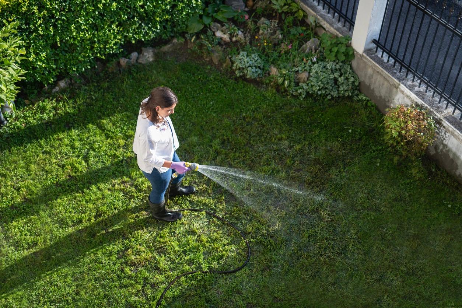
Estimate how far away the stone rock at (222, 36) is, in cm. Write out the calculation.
Endpoints: (215, 31), (230, 41)
Physical size ~ 32.0 cm
Size in the image = sqrt((230 - 215)**2 + (41 - 31)**2) = 18 px
Focal length ~ 420 px
Distance from the camera = focal length * physical size / size in the image = 420 * 32.0 / 18 = 746.7 cm
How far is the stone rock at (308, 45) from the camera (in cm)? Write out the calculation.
Endpoints: (300, 52), (317, 38)
Physical size ~ 36.5 cm
Size in the image = sqrt((317 - 300)**2 + (52 - 38)**2) = 22 px
Distance from the camera = focal length * physical size / size in the image = 420 * 36.5 / 22 = 696.8 cm
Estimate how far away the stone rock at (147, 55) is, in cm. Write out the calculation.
Endpoints: (138, 57), (154, 57)
Physical size ~ 28.5 cm
Size in the image = 154 - 138 = 16 px
Distance from the camera = focal length * physical size / size in the image = 420 * 28.5 / 16 = 748.1 cm
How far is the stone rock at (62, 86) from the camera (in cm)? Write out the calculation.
Endpoints: (51, 90), (70, 80)
Physical size ~ 33.9 cm
Size in the image = sqrt((70 - 51)**2 + (90 - 80)**2) = 21 px
Distance from the camera = focal length * physical size / size in the image = 420 * 33.9 / 21 = 678.0 cm
